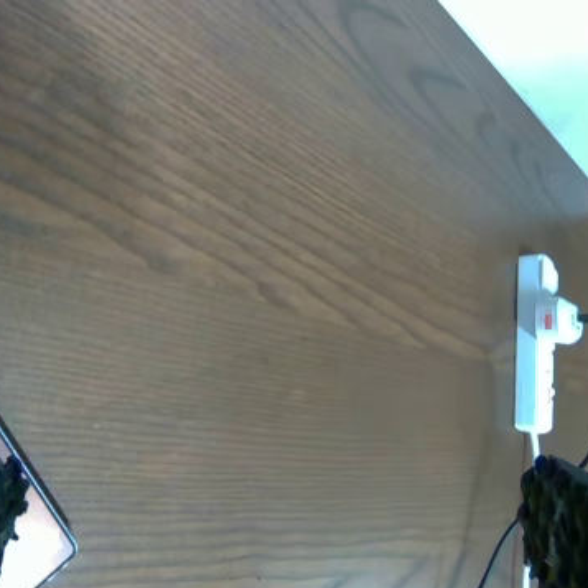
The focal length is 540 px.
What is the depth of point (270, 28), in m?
0.361
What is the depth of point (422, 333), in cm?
47.6
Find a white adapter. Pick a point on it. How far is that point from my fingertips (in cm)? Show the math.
Where the fingertips would meet: at (267, 486), depth ≈ 9.5 cm
White adapter: at (549, 315), depth ≈ 58.3 cm
Forward = object depth - fingertip depth = 58.3 - 9.5 = 48.8 cm
Right of the fingertips ≈ 30.4 cm
Down from the fingertips ≈ -1.4 cm
Distance = sqrt(forward^2 + right^2 + down^2) = sqrt(48.8^2 + 30.4^2 + (-1.4)^2) = 57.5 cm
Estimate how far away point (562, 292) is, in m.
0.747
